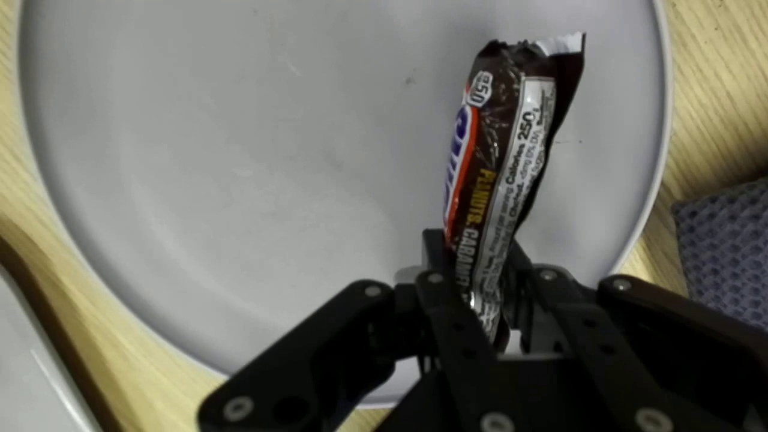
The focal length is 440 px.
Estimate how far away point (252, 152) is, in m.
0.198
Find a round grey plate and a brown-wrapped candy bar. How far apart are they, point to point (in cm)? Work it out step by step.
Round grey plate: at (241, 119), depth ≈ 19.3 cm
Brown-wrapped candy bar: at (526, 74), depth ≈ 11.5 cm
Gap across the image ≈ 10.1 cm
Depth gap = 19.3 - 11.5 = 7.8 cm
Distance = √(gap across the image² + depth gap²) = √(10.1² + 7.8²) = 12.8 cm
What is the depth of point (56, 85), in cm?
18.7
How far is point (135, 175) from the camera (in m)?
0.205
